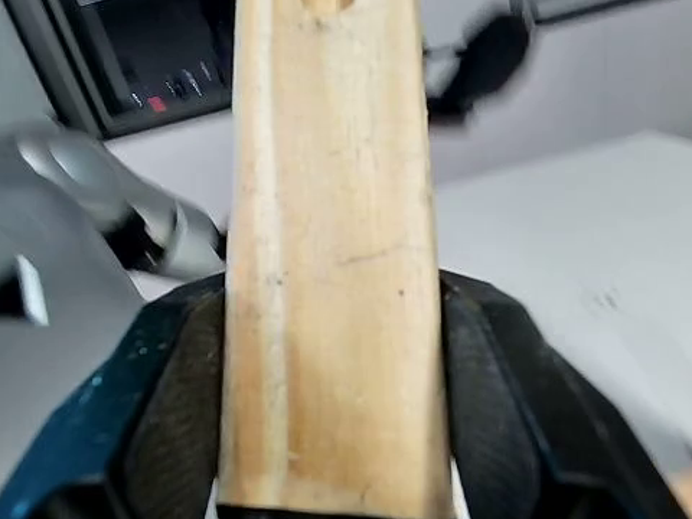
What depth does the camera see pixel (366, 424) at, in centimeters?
It's roughly 7.5 cm from the lens.
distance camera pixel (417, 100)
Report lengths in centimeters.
Around 9.1 cm.
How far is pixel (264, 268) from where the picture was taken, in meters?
It's 0.083 m away.
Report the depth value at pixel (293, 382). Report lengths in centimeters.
Maybe 7.8 cm.
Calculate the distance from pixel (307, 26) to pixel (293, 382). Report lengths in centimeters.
Around 7.3 cm.
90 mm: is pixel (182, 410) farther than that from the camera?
No
